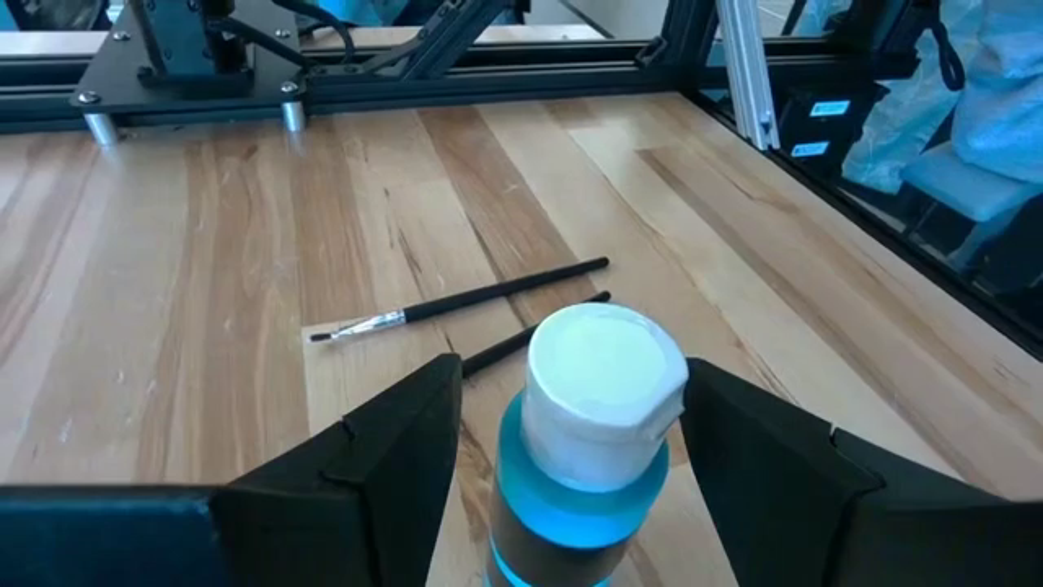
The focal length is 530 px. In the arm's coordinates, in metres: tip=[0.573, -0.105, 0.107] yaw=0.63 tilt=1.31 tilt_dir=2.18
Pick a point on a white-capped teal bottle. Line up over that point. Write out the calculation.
White-capped teal bottle: pixel (595, 428)
Going straight down, the gripper lands at: (573, 389)
Gap right in the image ≈ 0.001 m
Gap up in the image ≈ -0.023 m
Image right, in the arm's axes = (cos(yaw), sin(yaw)) = (cos(0.63), sin(0.63)) = (0.808, 0.589)
Image up, in the arm's axes = (-sin(yaw), cos(yaw)) = (-0.589, 0.808)
Move = gap right × image right + gap up × image up = 0.001 × (0.808, 0.589) + (-0.023) × (-0.589, 0.808) = (0.014, -0.018) m
Goal = tip + move = (0.573, -0.105) + (0.014, -0.018) = (0.587, -0.123) m
Length of the move = √(0.014² + (-0.018)²) = 0.023 m
Lined up before moving (within 0.02 m)? 0.023 ≥ 0.02, so no
